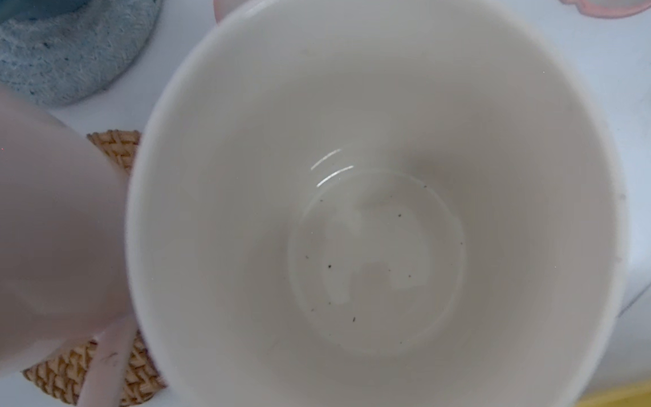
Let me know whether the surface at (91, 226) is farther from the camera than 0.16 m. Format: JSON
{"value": false}
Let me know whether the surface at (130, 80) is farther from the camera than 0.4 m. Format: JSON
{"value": false}
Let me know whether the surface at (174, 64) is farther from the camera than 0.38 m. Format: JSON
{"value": false}
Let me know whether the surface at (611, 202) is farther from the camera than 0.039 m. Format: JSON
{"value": true}
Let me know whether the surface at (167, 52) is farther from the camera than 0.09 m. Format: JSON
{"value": true}
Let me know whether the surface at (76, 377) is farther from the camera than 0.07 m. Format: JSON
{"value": true}
